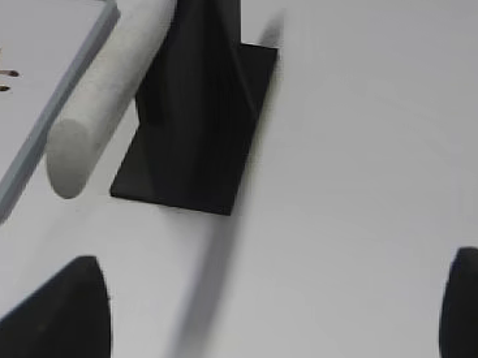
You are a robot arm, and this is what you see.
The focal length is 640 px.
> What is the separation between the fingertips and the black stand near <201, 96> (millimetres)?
288
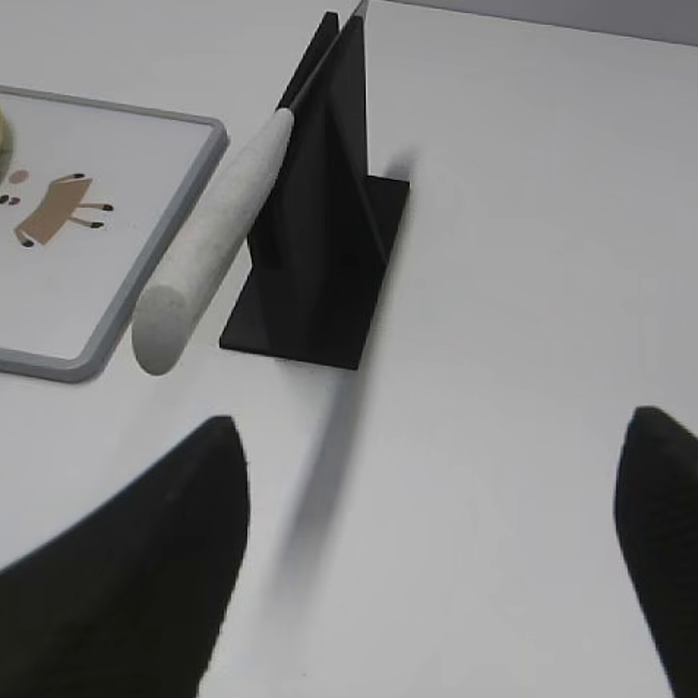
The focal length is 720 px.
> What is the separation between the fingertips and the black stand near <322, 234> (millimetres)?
289
